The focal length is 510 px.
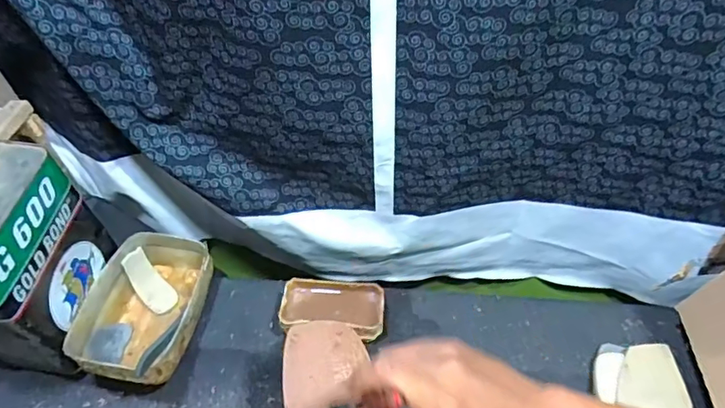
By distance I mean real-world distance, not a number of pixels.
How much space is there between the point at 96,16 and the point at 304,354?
0.496 metres

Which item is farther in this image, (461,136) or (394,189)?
(394,189)

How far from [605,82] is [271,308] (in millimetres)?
518

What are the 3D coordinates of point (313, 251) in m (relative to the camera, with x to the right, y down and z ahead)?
(-0.086, 0.084, 0.899)

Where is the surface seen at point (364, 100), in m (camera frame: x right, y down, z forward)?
(0.003, -0.134, 0.658)

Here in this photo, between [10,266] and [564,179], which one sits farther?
[564,179]

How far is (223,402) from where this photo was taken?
24.72 inches

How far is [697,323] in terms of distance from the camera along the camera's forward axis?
565 mm

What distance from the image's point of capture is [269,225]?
0.840 meters

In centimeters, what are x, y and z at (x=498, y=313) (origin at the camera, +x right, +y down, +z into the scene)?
(17.8, 14.3, 66.7)

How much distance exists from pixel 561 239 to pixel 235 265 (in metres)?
0.654

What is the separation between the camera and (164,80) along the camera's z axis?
0.683 m

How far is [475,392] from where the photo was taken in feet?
1.075

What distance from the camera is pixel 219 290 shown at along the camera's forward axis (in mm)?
684

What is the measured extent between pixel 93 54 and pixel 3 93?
0.558 ft

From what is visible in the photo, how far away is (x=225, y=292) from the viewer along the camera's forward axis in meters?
0.683

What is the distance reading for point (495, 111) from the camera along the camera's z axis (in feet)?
2.221

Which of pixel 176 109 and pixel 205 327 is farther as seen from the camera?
pixel 176 109

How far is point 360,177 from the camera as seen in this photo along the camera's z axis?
2.528 feet

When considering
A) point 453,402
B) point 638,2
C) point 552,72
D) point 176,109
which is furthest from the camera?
point 176,109

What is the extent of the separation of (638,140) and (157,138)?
67.9 cm

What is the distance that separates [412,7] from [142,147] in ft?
1.411

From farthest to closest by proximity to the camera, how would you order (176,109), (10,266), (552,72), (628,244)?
(628,244) > (176,109) > (552,72) > (10,266)
